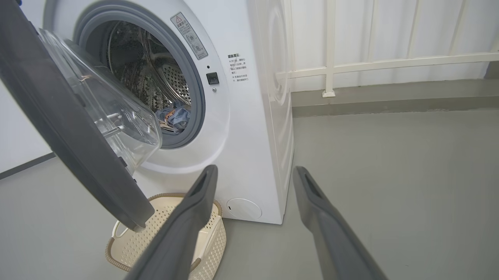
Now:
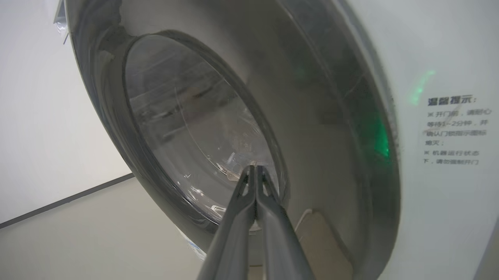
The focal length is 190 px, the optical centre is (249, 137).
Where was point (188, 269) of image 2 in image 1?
hidden
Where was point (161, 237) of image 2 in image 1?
hidden
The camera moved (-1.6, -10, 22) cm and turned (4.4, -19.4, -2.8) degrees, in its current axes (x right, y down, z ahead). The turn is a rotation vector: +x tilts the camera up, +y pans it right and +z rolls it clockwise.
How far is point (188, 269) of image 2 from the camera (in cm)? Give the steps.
Same point in image 1: hidden, so can't triangulate
Depth by eye ≈ 60.0 cm
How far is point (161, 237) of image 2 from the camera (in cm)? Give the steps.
Same point in image 1: hidden, so can't triangulate
Depth by eye ≈ 75.3 cm
